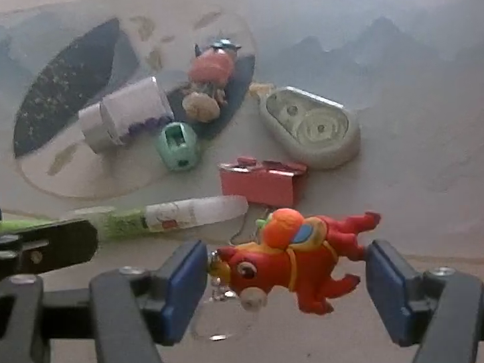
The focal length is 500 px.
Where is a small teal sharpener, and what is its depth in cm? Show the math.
Pixel: (175, 145)
Endpoints: (157, 150), (198, 143)
Apparent size = sqrt((198 - 157)^2 + (150 - 143)^2) = 42 px
Physical size: about 3.0 cm
Depth = focal length * physical size / apparent size = 500 * 3.0 / 42 = 35.7 cm
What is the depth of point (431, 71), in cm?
36.5
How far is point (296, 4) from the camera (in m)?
0.449
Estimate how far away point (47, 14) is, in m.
0.540
